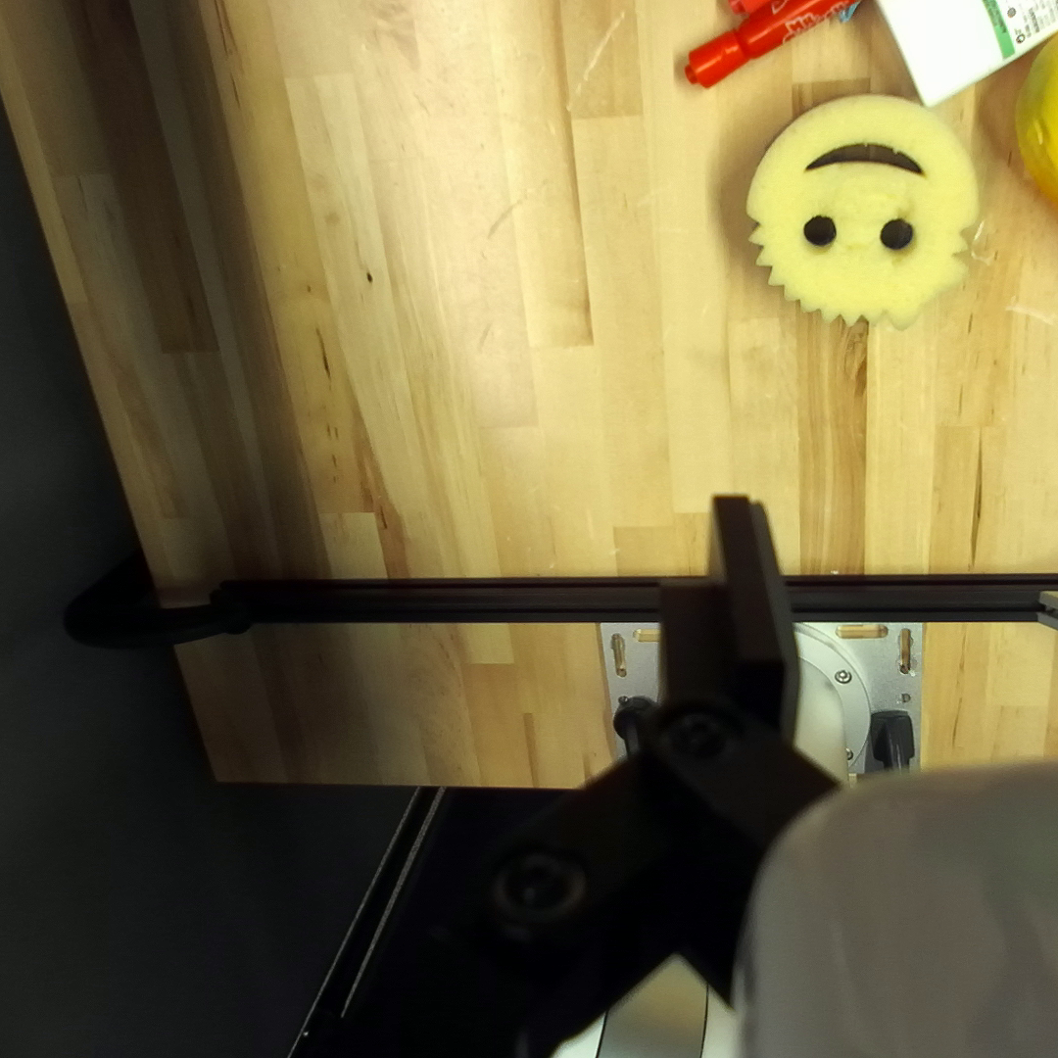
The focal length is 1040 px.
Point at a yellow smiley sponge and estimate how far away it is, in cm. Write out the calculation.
Pixel: (863, 189)
Endpoints: (838, 317), (886, 96)
Apparent size = sqrt((886 - 838)^2 + (317 - 96)^2) = 226 px
Real size ≈ 9.6 cm
Depth = focal length * real size / apparent size = 1040 * 9.6 / 226 = 44.2 cm
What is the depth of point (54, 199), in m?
0.557
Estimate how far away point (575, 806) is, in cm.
10.2
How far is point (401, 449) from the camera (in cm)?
59.3
